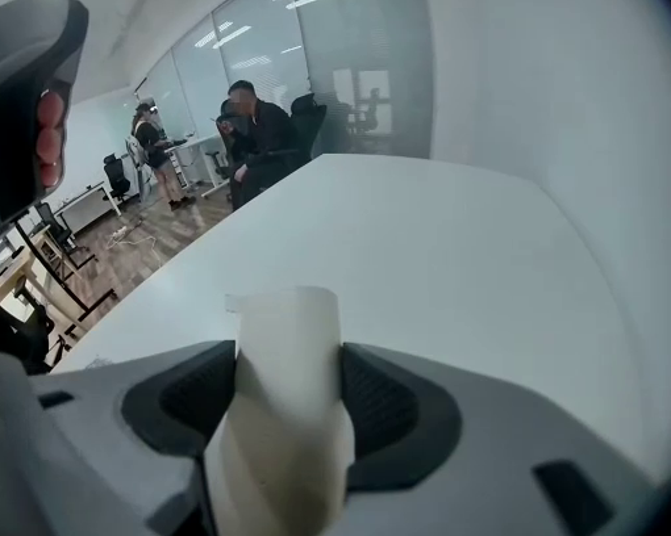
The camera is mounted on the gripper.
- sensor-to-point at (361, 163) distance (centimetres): 46.3
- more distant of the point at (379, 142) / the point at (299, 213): point at (379, 142)
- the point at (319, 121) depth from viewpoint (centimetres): 138.1
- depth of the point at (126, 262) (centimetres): 132.6
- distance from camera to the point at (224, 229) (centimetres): 28.8
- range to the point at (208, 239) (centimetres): 26.9
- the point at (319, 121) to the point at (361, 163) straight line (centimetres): 132.3
